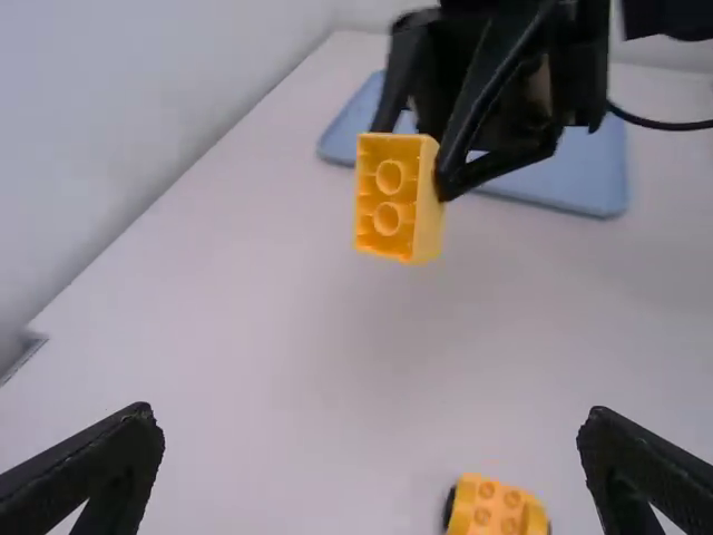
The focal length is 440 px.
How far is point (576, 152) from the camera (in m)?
0.554
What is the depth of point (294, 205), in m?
0.502
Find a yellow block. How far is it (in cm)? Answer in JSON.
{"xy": [397, 211], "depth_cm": 15.6}
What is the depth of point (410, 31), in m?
0.202
